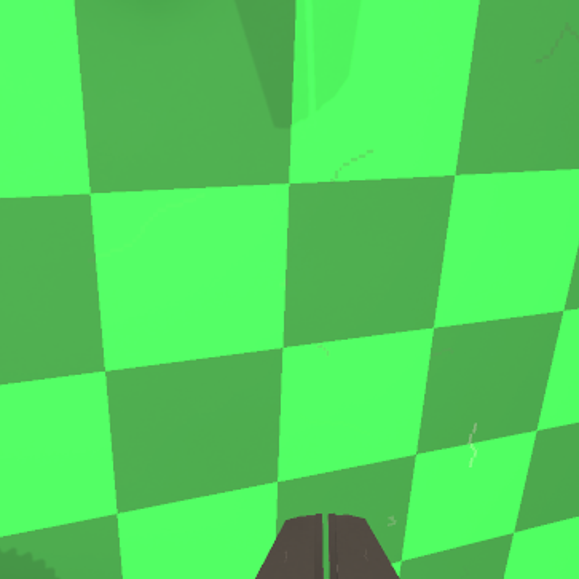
Q: Of the two, the spot at pixel (168,546) and the spot at pixel (350,102), which one is farther back?
a: the spot at pixel (350,102) b: the spot at pixel (168,546)
A: b
Q: Which lies at the greater depth: the spot at pixel (77,565) or the spot at pixel (235,232)?
a: the spot at pixel (235,232) b: the spot at pixel (77,565)
A: b
Q: Tell me the distance from the viewpoint to the spot at pixel (120,34).
a: 7.9 inches b: 4.0 inches
A: b
